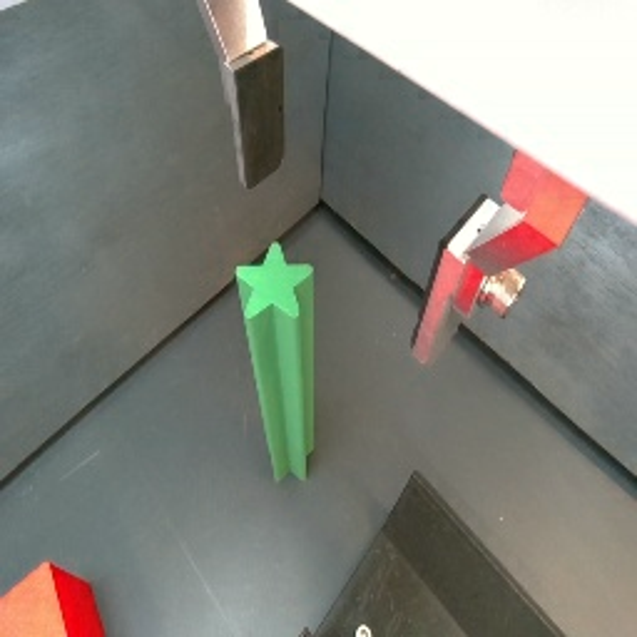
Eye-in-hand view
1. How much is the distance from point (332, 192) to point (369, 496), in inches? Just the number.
9.1
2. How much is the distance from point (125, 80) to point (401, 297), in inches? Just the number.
10.7
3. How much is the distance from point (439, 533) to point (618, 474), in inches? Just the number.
6.1
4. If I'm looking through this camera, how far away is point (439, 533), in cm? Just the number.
24.1
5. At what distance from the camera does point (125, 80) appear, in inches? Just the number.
12.2
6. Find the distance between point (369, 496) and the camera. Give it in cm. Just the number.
28.0
